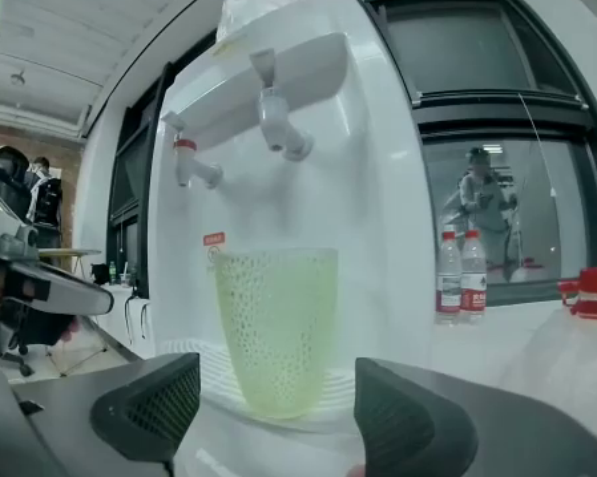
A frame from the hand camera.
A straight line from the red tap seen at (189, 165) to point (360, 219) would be 17.4 cm long.
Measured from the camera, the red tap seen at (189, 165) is 18.6 cm away.
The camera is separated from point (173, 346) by 19.6 cm.
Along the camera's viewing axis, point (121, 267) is 161.3 cm out.
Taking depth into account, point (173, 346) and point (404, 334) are 24.6 cm apart.
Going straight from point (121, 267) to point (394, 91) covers 243.8 cm.
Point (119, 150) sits 170.4 cm from the camera.
